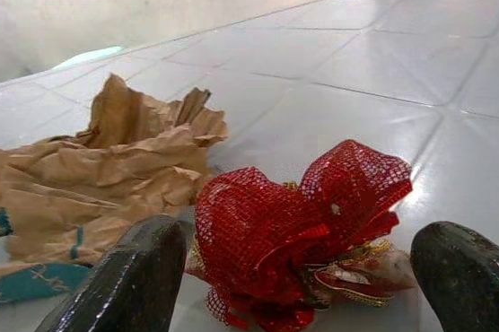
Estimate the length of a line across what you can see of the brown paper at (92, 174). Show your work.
Real span ≈ 12.1 cm
Edges: (10, 223), (205, 108)
Span in pixels = sqrt((205 - 10)^2 + (223 - 108)^2) = 226 px
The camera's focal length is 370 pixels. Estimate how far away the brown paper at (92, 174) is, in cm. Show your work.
Distance from the camera = focal length * real span / span in pixels = 370 * 12.1 / 226 = 19.8 cm
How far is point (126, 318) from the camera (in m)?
0.065
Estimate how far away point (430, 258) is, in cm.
9.4
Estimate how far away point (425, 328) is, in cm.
11.0
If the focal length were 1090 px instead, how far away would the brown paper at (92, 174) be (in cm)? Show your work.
Distance from the camera = focal length * real span / span in pixels = 1090 * 12.1 / 226 = 58.4 cm
